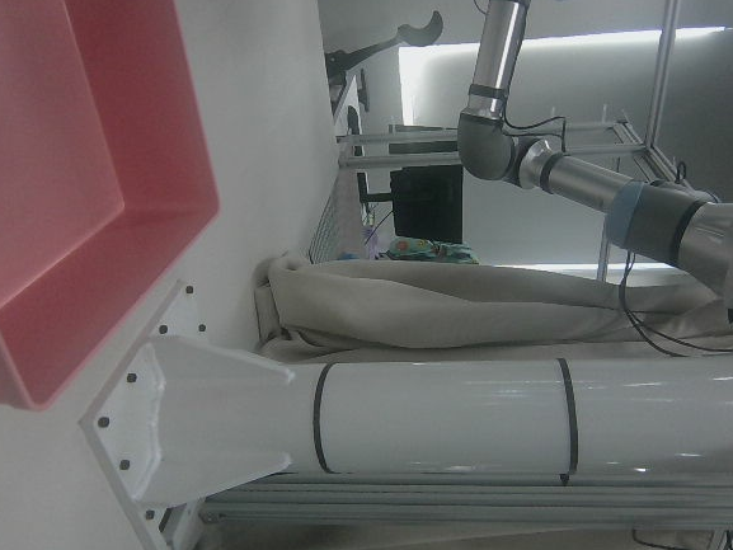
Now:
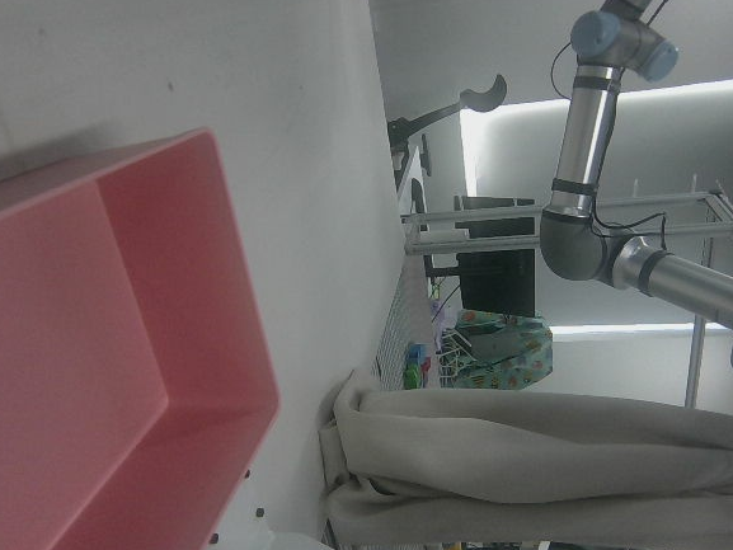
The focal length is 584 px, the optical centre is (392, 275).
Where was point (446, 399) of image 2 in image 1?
[367, 268]
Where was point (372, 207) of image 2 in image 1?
[306, 111]
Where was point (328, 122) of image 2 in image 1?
[264, 15]
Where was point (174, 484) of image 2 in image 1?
[135, 247]
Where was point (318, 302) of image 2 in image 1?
[253, 178]
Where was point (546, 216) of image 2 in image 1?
[464, 118]
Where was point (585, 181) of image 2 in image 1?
[497, 86]
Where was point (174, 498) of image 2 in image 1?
[136, 254]
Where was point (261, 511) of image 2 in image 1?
[203, 327]
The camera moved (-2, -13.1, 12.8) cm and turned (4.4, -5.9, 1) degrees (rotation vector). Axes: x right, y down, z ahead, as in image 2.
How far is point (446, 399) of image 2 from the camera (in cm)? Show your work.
Same point in image 1: (367, 268)
Lens distortion: small
With the camera's turn undone = (367, 268) rotated by (-4.4, 5.9, -1) degrees = (428, 313)
Parallax in y = 313 - 399 = -86 px
Pixels from centre = 313 - 275 = 38 px
Depth = (focal length × move down - pixels from centre × move ahead) / parallax = (584 × (-13.1) - 38 × 12.8) / (-86) = (-7650.4 - 486.4) / (-86) = -8136.8 / (-86) = 94.6 cm
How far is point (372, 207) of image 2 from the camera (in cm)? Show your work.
Same point in image 1: (306, 111)
Lens distortion: small
With the camera's turn undone = (306, 111) rotated by (-4.4, 5.9, -1) degrees = (365, 161)
Parallax in y = 161 - 207 = -46 px
Pixels from centre = 161 - 275 = -114 px
Depth = (focal length × move down - pixels from centre × move ahead) / parallax = (584 × (-13.1) - (-114) × 12.8) / (-46) = (-7650.4 - (-1459.2)) / (-46) = -6191.2 / (-46) = 134.6 cm
